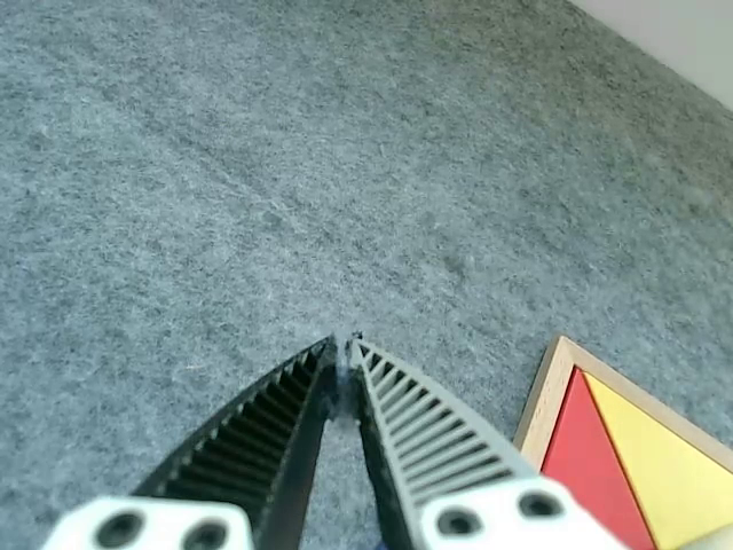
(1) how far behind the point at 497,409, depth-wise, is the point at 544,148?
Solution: 0.09 m.
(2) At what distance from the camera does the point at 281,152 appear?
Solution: 0.22 m.
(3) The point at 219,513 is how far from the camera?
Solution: 0.07 m.
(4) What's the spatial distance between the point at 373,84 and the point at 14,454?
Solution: 0.22 m.
